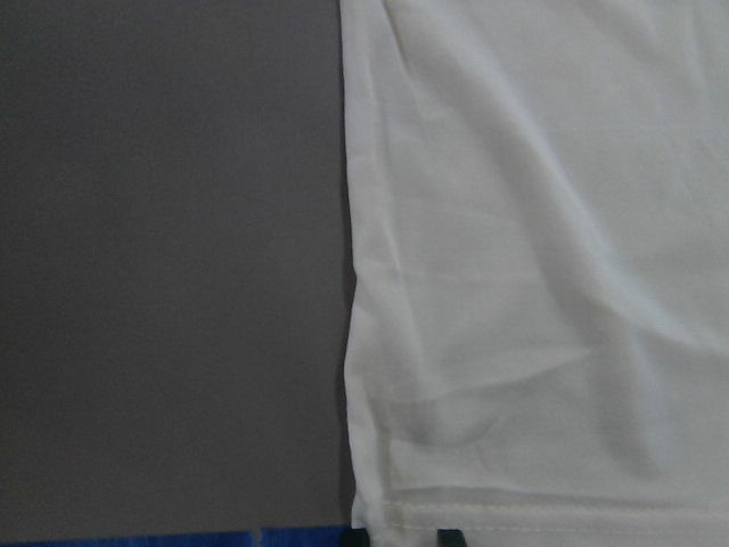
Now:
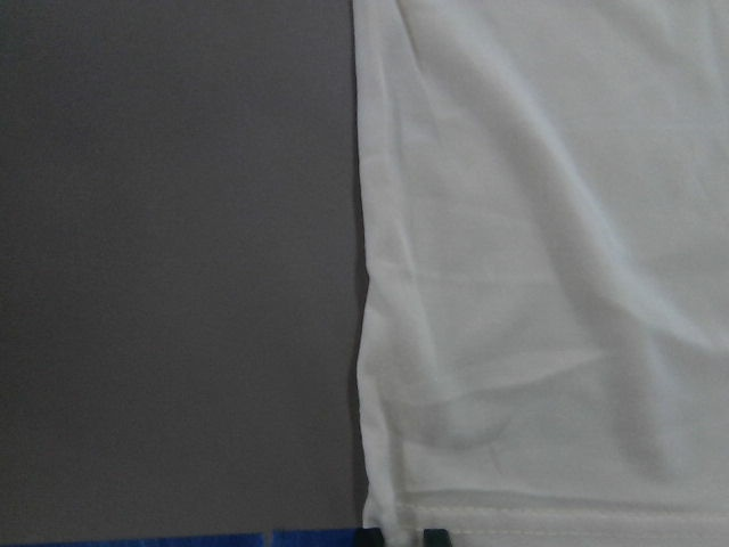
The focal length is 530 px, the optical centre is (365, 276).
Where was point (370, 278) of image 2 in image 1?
[358, 277]
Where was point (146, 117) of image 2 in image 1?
[134, 118]
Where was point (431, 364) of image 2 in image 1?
[418, 362]
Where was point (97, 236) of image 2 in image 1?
[86, 236]
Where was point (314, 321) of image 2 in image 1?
[302, 320]
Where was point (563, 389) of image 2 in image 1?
[549, 387]
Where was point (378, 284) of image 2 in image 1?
[365, 283]
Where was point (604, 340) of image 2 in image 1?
[589, 338]
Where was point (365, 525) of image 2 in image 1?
[353, 525]
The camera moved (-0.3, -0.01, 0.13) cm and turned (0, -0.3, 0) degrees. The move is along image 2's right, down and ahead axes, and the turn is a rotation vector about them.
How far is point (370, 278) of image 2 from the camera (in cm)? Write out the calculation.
Match in image 1: (358, 277)
Lens distortion: small
With the camera's turn undone = (358, 277) rotated by (0, 0.3, 0) degrees = (361, 277)
Disparity in x = 361 - 370 = -9 px, too small to triangulate
Estimated depth ≈ 15.9 cm
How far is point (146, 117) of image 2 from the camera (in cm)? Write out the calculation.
Match in image 1: (134, 118)
Lens distortion: small
With the camera's turn undone = (134, 118) rotated by (0, 0.3, 0) degrees = (137, 118)
Disparity in x = 137 - 146 = -9 px, too small to triangulate
Estimated depth ≈ 15.5 cm
